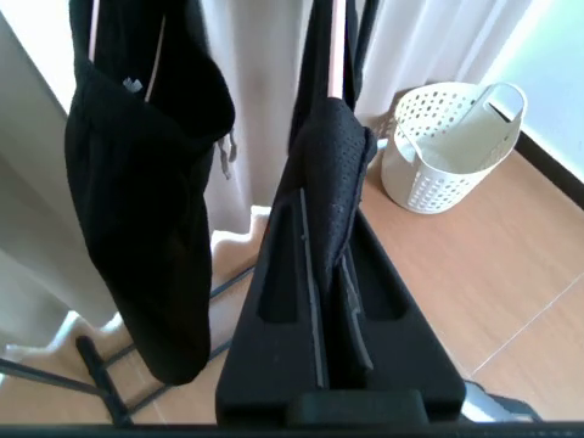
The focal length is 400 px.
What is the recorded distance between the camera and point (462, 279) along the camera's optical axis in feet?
4.441

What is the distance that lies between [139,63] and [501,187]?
1.479 metres

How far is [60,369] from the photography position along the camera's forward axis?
3.938 feet

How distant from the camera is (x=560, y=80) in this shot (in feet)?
4.203

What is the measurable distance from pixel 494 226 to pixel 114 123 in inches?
57.16

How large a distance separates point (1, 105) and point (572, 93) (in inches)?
60.15

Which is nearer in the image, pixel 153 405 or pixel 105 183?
pixel 105 183

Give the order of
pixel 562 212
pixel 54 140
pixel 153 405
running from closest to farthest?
pixel 54 140, pixel 153 405, pixel 562 212

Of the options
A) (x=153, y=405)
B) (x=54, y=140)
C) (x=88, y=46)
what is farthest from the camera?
(x=153, y=405)

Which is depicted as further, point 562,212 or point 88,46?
point 562,212

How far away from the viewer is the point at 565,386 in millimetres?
1193

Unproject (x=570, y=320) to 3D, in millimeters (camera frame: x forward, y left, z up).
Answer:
(1289, -908, -332)

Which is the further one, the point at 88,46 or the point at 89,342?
the point at 89,342

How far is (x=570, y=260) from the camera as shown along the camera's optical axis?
1.386m

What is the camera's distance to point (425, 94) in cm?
132.2

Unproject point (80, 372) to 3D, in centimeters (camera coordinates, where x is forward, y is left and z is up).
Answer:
(120.0, 65.2, -47.5)

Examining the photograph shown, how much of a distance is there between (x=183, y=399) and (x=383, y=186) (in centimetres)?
99.7

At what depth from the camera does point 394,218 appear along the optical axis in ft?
4.791

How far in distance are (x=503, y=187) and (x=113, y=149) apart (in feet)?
5.085

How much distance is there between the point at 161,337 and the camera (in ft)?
1.545

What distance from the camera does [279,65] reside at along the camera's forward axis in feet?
2.653

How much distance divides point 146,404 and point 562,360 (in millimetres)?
1272

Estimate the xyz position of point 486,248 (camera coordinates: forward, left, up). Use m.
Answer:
(1.407, -0.689, -0.105)
